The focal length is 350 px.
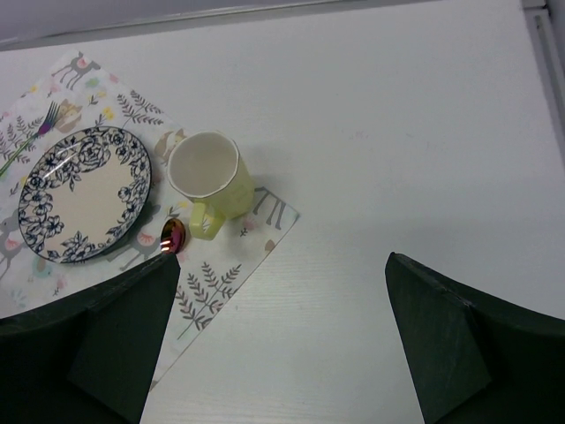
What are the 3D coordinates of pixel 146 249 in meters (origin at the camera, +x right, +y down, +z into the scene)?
(-0.182, 0.053, 0.474)

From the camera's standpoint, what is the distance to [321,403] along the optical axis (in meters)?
0.375

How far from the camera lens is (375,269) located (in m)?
0.414

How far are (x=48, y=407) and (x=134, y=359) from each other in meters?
0.037

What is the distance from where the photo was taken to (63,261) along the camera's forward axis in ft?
1.532

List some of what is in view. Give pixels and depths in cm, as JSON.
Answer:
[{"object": "mug", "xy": [207, 177], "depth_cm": 42.3}]

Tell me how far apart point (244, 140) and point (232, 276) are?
0.645 ft

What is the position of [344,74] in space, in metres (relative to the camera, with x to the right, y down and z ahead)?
(0.098, -0.203, 0.519)

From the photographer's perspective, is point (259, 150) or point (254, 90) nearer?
point (259, 150)

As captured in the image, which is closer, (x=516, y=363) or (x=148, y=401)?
(x=516, y=363)

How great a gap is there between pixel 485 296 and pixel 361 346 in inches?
12.82

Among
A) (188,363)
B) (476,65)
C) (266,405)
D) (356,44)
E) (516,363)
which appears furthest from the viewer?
(356,44)

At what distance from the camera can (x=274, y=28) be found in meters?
0.578

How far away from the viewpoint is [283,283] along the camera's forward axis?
427 millimetres

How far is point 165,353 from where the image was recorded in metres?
0.422

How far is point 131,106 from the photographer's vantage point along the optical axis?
22.39 inches

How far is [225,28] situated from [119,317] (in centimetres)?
60.9

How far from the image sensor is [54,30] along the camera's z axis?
0.686 metres
